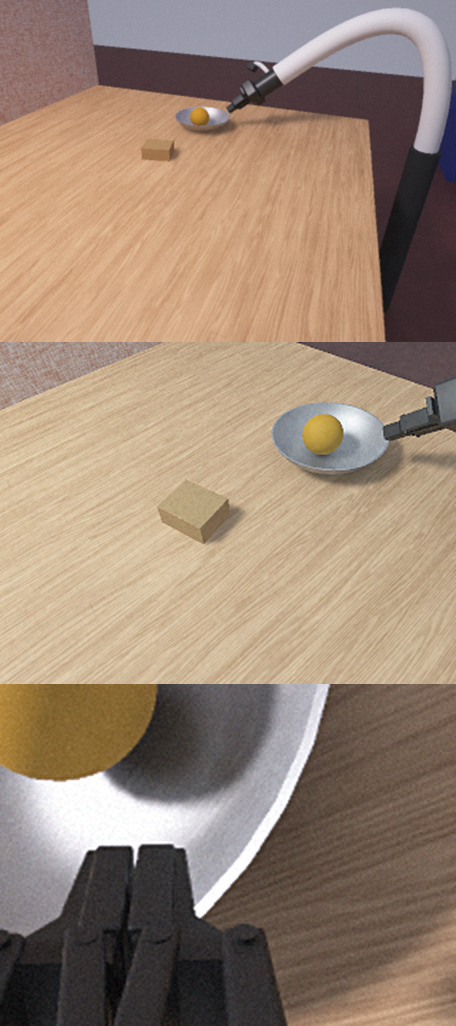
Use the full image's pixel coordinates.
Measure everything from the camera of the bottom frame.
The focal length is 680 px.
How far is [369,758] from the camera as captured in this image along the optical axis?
0.200 metres

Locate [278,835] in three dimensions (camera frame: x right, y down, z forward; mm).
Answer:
(16, -6, 210)

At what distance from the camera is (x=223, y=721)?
0.736ft

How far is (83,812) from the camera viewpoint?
0.248 m

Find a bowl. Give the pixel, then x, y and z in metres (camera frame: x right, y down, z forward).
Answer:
(223, 690), at (-0.002, -0.056, 0.227)

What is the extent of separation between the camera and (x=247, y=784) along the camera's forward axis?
0.209 meters

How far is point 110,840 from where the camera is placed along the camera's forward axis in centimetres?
23.9

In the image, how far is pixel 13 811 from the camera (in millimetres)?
261

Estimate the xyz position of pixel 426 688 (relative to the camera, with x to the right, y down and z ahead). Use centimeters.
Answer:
(5.7, -4.8, 19.5)

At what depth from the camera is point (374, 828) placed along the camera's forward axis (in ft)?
0.638

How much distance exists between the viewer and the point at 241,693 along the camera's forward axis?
22.2cm
